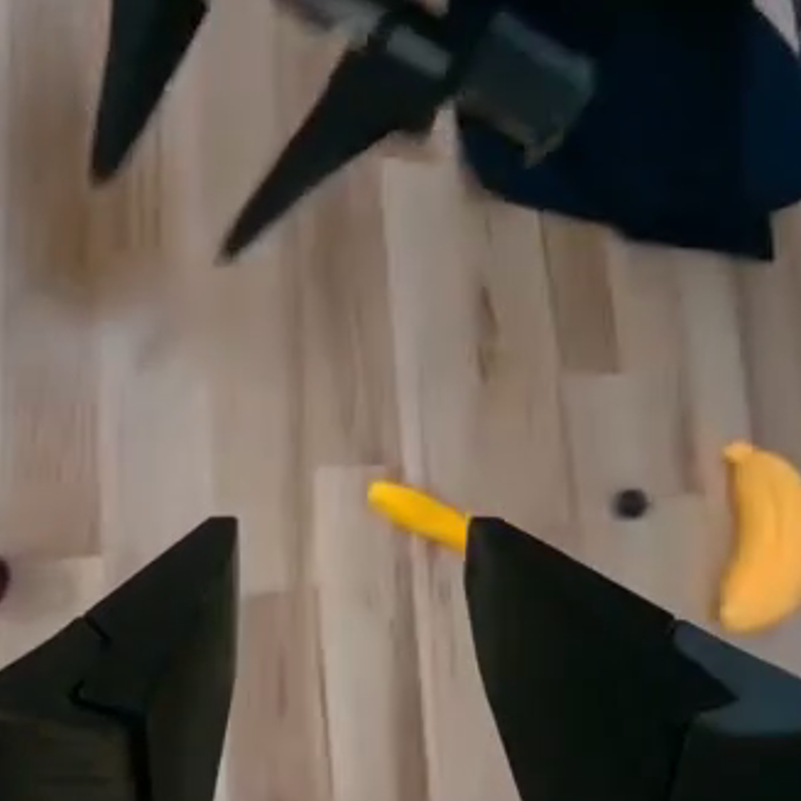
[request] which way should the gripper go, right or left, to line up with the fruit at pixel (770, 574)?
[reply] Right.
[request] If the gripper moves 0.2 m forward, will its fingertips undershoot the fruit at pixel (770, 574)? Yes or no?
[reply] Yes.
[request] Can you tell me whether the gripper should move up or down in the image to get closer to the fruit at pixel (770, 574)?
[reply] Down.
